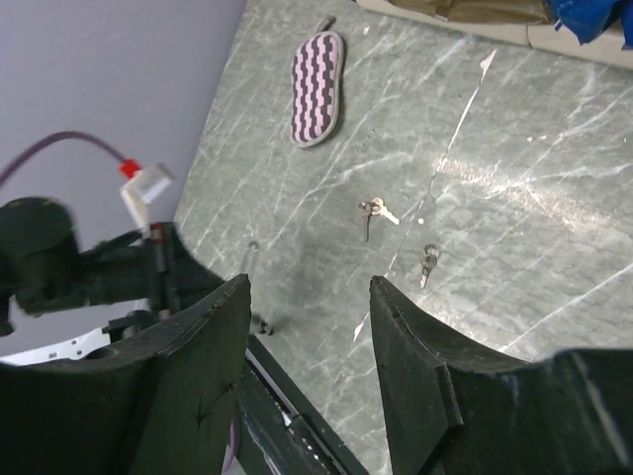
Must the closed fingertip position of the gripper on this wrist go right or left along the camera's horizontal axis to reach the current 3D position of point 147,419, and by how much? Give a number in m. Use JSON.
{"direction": "left", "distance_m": 0.024}

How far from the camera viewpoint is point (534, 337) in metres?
0.311

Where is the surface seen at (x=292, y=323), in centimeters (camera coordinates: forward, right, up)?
(50.9, -4.1, -11.4)

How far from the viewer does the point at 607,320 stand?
0.280m

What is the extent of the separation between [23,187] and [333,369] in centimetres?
58.8

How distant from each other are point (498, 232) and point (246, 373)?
1.302ft

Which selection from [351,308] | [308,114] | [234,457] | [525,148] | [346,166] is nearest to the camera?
[525,148]

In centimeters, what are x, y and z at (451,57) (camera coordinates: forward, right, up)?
(39.4, 13.0, 18.1)

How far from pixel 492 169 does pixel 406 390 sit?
0.314 m

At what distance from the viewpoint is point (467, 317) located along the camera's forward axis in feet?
1.154

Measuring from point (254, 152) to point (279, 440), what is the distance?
41.4cm

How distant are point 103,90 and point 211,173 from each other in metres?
0.219

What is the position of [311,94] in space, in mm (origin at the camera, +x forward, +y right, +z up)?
(509, -17, 185)

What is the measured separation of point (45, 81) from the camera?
23.43 inches

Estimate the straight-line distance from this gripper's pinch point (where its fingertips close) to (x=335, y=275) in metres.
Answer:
0.319

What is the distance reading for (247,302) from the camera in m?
0.141

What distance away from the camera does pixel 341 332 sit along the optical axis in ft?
1.475

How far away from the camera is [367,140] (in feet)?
1.502

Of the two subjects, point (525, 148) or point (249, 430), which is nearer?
point (525, 148)

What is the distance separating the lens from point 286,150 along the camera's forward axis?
0.560 m

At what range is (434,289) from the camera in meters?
0.377

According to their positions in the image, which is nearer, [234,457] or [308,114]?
[308,114]

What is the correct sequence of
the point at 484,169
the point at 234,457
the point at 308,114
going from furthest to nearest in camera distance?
the point at 234,457, the point at 308,114, the point at 484,169

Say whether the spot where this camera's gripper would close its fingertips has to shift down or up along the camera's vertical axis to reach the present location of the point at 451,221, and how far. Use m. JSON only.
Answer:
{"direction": "up", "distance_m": 0.032}

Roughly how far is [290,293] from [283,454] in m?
0.202

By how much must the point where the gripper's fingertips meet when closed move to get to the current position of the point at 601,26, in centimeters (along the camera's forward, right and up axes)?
(7.7, 16.9, 14.1)

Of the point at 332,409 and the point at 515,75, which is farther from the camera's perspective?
the point at 332,409
